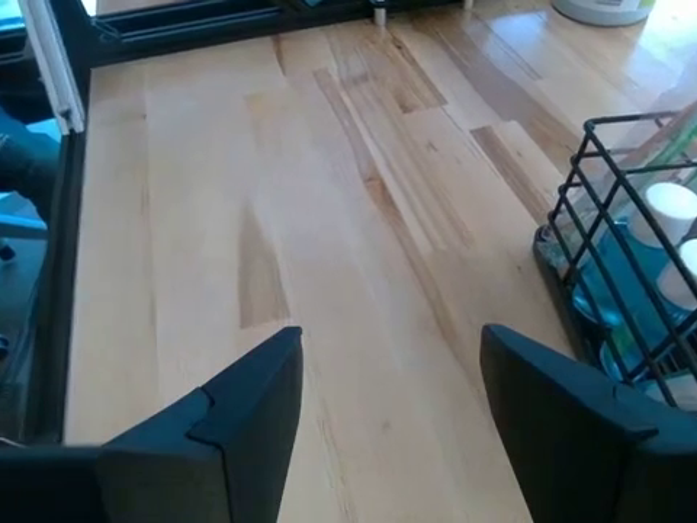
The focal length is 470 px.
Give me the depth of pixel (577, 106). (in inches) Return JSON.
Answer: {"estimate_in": 16.1}
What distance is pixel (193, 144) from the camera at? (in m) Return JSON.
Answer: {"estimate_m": 0.396}
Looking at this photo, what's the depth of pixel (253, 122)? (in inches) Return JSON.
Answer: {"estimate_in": 16.2}
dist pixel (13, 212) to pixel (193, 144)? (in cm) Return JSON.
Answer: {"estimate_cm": 119.0}
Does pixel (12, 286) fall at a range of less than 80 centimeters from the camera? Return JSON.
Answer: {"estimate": false}
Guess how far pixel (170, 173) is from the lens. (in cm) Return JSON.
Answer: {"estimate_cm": 37.6}
